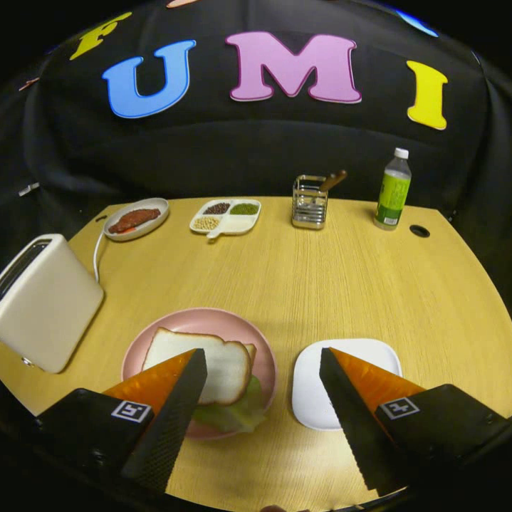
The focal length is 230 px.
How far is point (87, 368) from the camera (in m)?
0.254
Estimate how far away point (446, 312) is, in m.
0.299
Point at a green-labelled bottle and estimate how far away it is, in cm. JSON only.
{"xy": [393, 190], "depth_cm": 42.1}
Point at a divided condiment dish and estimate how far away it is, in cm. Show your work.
Position in the image: (226, 215)
Edges: (189, 223), (259, 212)
Span in the image = √((259 - 189)² + (223 - 212)²) = 71 px
Physical span ≈ 17.0 cm
Distance = focal length · physical span / span in the image = 230 · 17.0 / 71 = 55.1 cm
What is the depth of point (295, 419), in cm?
21.7
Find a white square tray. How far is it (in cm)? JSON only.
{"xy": [366, 352], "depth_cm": 26.9}
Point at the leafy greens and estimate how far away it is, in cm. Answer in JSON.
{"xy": [238, 412], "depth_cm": 20.9}
